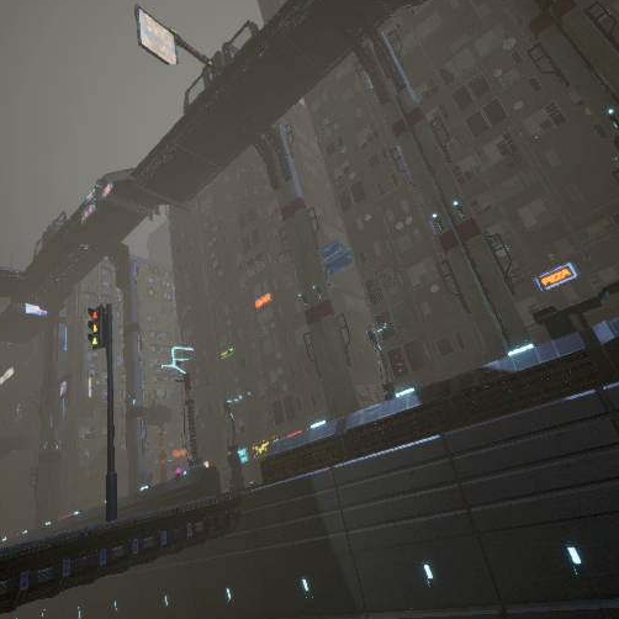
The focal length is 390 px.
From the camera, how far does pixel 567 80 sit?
1921 centimetres

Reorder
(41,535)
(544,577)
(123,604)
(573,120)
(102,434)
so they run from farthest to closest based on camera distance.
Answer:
(102,434) → (41,535) → (123,604) → (573,120) → (544,577)

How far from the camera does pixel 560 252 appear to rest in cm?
2484

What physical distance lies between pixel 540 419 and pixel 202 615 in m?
21.9

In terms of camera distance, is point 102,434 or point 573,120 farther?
point 102,434

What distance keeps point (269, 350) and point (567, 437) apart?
2746 centimetres

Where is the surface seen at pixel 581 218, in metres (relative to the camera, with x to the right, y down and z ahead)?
(16.94, -5.66, 23.25)

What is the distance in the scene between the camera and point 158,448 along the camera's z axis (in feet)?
241

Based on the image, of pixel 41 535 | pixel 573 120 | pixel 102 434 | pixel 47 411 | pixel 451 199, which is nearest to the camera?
pixel 451 199

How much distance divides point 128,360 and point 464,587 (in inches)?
1479

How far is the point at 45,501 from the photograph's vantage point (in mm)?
47838

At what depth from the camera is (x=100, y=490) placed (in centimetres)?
6550

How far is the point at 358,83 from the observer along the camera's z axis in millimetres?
37831

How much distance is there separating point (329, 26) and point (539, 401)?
26.2 metres

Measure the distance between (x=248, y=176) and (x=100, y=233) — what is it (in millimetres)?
17366

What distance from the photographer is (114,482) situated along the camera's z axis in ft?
60.4

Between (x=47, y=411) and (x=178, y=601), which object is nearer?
(x=178, y=601)

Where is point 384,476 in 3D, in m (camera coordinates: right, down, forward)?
(3.35, 7.33, 17.60)

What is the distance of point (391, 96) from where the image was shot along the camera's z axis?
26.1 meters

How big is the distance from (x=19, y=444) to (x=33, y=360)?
2345cm

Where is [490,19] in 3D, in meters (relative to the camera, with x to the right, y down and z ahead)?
(14.46, -23.22, 29.60)

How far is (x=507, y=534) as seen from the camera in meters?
14.3

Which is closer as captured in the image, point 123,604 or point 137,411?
point 123,604
